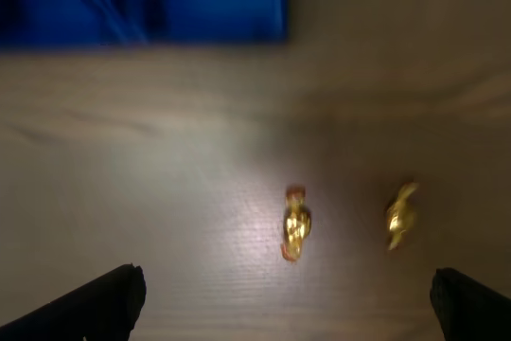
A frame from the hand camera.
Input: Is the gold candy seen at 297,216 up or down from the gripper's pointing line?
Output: To aim directly at the gold candy seen at 297,216, the end effector must shift, in its own frame, down.
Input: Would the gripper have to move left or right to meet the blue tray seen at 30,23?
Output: Aligning the TCP with the blue tray requires a shift to the left.
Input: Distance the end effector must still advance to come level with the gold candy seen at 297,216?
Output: Moving straight along its axis, the tool tip reaches the level of the gold candy seen at 297,216 after 137 mm.
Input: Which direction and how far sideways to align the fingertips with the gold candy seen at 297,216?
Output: The lateral offset of the gold candy seen at 297,216 from the gripper fingertips is 3 mm to the right.
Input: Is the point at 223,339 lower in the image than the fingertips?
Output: Yes.
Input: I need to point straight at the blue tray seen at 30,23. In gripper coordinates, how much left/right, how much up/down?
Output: To line the gripper up with the blue tray seen at 30,23 in its own frame, it should move 195 mm to the left and 64 mm up.
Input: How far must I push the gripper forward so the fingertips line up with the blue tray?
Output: Counting only the direction the gripper points, the blue tray is ahead of the jaw tips by 175 mm.
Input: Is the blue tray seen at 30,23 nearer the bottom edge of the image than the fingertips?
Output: No.
